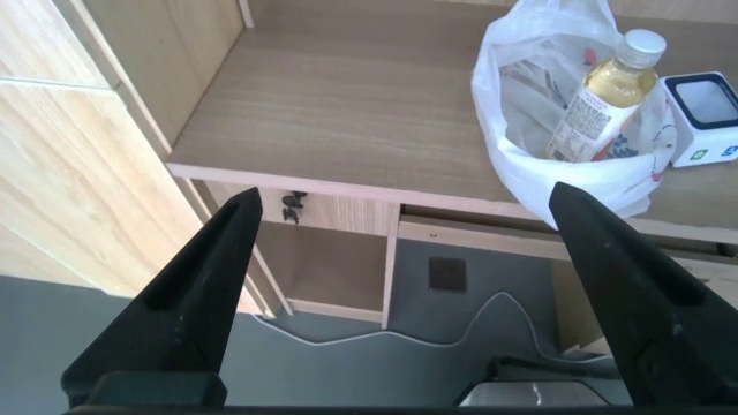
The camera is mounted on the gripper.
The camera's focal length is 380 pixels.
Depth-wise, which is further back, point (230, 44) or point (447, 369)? I think point (447, 369).
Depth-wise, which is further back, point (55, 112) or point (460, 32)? I think point (460, 32).
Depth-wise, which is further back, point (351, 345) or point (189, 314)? I think point (351, 345).
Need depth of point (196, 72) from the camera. Estimated at 54.5 cm.
